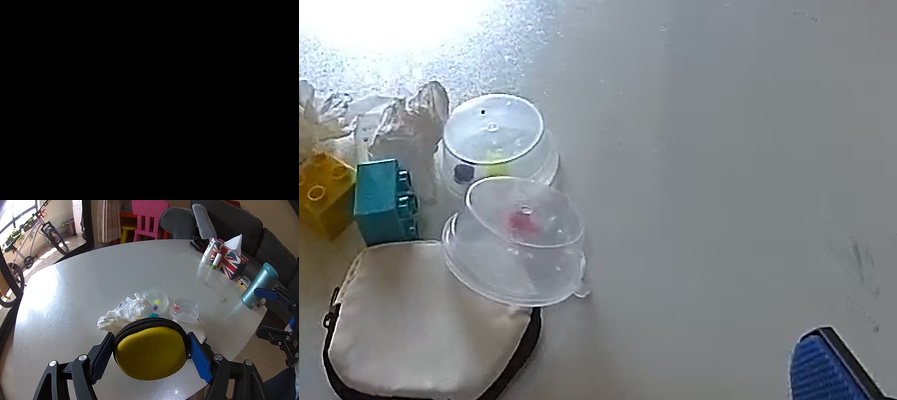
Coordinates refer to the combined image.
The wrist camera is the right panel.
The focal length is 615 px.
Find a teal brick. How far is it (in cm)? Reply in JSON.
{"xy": [388, 201], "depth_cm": 25.6}
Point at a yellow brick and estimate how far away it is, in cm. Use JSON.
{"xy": [322, 191], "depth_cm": 27.3}
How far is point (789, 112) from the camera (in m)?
0.321
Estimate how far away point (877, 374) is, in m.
0.211
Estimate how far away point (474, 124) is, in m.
0.296
